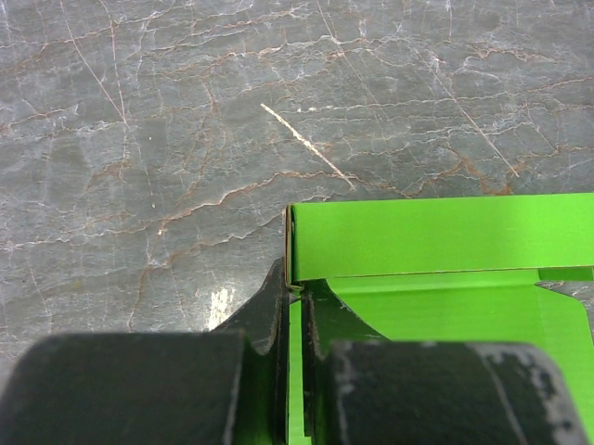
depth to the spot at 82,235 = 184 millimetres
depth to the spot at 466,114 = 201 millimetres
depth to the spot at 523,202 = 109 millimetres
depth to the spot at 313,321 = 87 millimetres
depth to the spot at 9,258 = 181 millimetres
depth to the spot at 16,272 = 180 millimetres
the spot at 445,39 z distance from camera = 210 millimetres
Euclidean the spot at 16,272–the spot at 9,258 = 8 millimetres
